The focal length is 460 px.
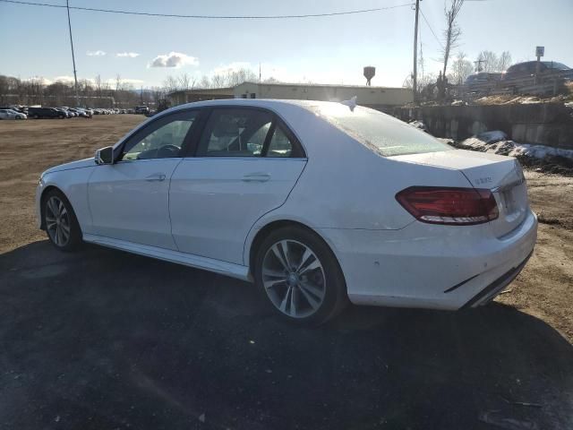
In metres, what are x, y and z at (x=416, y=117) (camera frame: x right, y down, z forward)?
(6.60, -4.92, 23.45)

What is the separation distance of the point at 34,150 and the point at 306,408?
66.9 ft

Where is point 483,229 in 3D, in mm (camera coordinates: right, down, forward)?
(1174, 88, 2766)

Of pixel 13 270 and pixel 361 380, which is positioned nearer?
pixel 361 380

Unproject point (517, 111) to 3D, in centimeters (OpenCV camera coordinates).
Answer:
(658, -295, 1322)

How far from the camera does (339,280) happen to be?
3.14 meters

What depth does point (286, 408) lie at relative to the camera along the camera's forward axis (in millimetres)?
2561

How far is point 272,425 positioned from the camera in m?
2.42

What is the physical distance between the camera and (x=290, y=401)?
2611mm

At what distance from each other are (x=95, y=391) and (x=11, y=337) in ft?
3.59

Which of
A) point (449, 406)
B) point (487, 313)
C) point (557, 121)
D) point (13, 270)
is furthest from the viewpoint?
point (557, 121)

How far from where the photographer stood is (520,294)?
13.0 ft

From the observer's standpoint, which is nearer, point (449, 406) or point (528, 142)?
point (449, 406)

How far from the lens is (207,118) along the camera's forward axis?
3.98 meters

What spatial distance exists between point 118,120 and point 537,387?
6790 cm

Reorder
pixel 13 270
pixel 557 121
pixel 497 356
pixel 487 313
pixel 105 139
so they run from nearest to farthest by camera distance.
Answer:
pixel 497 356
pixel 487 313
pixel 13 270
pixel 557 121
pixel 105 139

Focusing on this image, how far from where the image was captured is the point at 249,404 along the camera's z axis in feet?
8.50

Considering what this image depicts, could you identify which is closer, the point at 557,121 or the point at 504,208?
the point at 504,208

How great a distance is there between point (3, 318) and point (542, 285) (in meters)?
4.55

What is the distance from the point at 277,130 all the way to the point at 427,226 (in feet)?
4.53

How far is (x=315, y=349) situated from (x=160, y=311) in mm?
1373

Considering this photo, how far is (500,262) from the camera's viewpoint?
112 inches

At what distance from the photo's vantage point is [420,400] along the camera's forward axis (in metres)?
2.60
